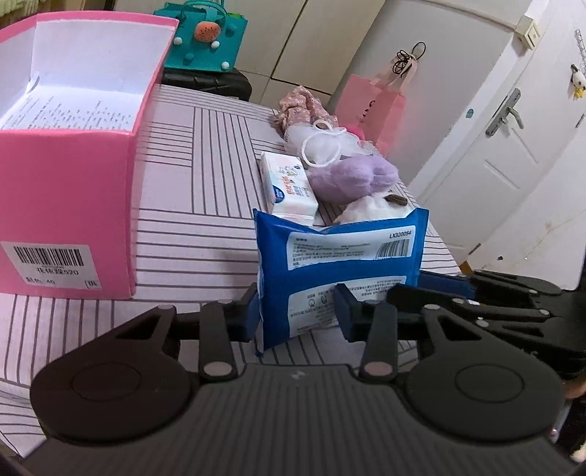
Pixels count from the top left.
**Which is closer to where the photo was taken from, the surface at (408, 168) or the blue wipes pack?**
The blue wipes pack

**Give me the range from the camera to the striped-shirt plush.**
Not visible

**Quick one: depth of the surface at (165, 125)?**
26.6 centimetres

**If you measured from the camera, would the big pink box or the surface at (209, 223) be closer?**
The big pink box

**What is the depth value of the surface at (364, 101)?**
96.3 centimetres

